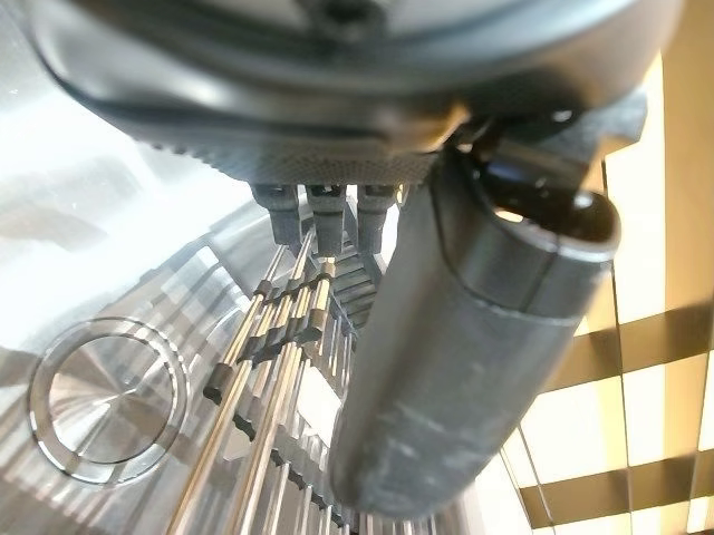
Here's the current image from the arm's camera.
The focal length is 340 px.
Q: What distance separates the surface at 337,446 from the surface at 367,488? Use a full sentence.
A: distance from the surface at 337,446 to the surface at 367,488 is roughly 12 mm
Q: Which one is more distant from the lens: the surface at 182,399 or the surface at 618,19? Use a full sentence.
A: Of the surface at 182,399 and the surface at 618,19, the one with the larger depth is the surface at 182,399.
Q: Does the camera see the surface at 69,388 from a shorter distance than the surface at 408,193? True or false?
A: False.
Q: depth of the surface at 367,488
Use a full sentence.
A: The surface at 367,488 sits 74 mm from the camera.
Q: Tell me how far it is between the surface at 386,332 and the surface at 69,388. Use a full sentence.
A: The surface at 386,332 and the surface at 69,388 sit about 326 mm from each other.
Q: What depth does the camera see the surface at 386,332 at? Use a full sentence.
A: Along the camera's viewing axis, the surface at 386,332 is 63 mm out.
